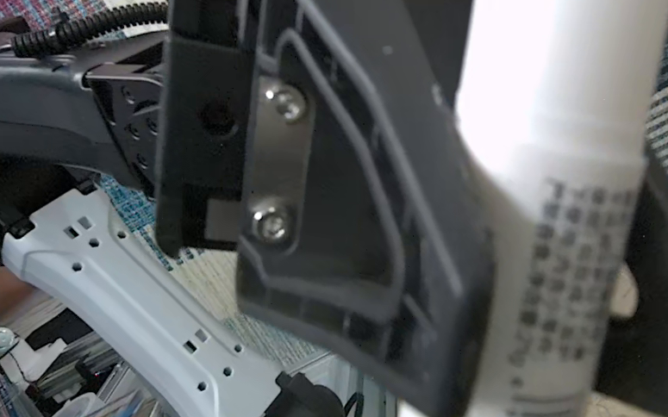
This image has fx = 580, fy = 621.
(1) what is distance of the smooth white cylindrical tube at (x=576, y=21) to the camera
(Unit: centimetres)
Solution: 5.7 centimetres.
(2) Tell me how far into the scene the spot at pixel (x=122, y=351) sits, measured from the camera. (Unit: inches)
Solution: 17.0 inches.
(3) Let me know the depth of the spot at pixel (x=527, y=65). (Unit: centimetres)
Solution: 5.9 centimetres.
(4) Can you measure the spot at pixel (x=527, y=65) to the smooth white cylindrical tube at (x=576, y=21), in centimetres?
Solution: 0.7 centimetres.
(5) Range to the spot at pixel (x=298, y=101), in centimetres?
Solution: 10.8 centimetres.
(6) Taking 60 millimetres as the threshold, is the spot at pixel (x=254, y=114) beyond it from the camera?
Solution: Yes.
